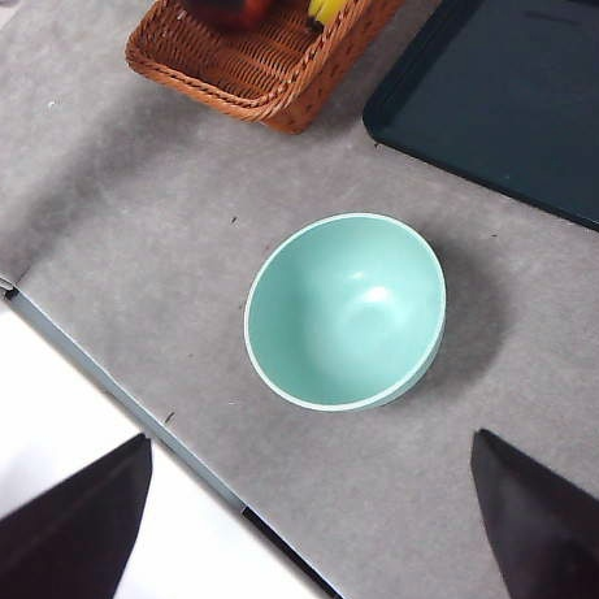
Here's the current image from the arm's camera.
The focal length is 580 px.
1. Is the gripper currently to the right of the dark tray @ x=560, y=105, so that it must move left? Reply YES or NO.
NO
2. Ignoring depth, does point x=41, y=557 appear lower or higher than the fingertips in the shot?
In the shot, point x=41, y=557 appears lower than the fingertips.
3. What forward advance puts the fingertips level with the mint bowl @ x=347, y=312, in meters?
Looks like 0.245 meters.
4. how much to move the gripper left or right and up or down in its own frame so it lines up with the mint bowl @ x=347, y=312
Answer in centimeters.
The alignment correction needed for the mint bowl @ x=347, y=312 in the tool frame is 2.3 centimeters to the right and 6.5 centimeters down.
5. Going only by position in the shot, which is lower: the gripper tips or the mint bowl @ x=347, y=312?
In the shot, the gripper tips appear lower than the mint bowl @ x=347, y=312.
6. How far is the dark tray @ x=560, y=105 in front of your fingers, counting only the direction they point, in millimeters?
299 millimeters along the approach axis.
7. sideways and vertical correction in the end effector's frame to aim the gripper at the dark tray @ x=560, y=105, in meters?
It's 0.161 meters to the right and 0.058 meters up.
